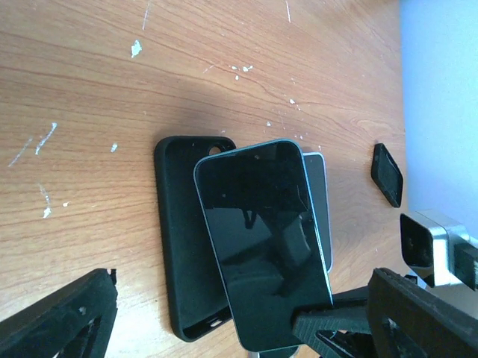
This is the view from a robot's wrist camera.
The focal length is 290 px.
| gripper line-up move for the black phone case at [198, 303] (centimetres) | 3 to the left, then 11 down |
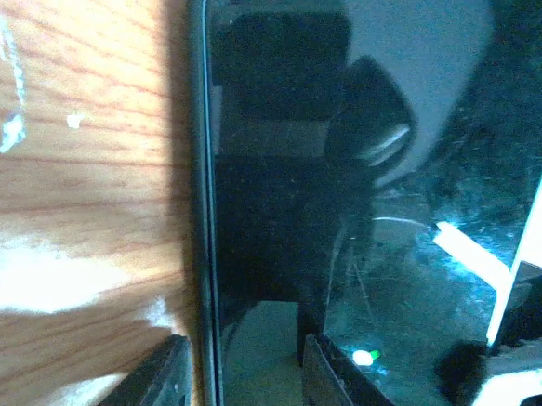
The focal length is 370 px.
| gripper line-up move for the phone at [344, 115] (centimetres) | 2 to the right, then 6 up |
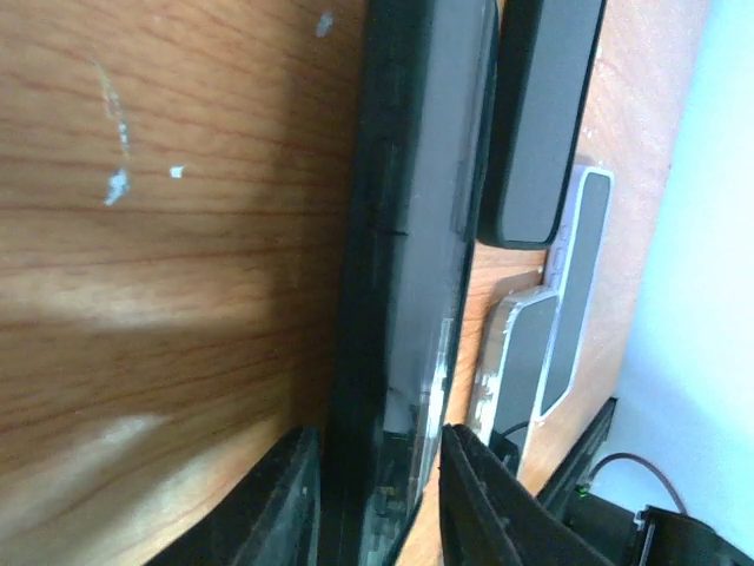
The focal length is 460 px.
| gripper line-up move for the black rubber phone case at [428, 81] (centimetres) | 1 to the right, then 7 up |
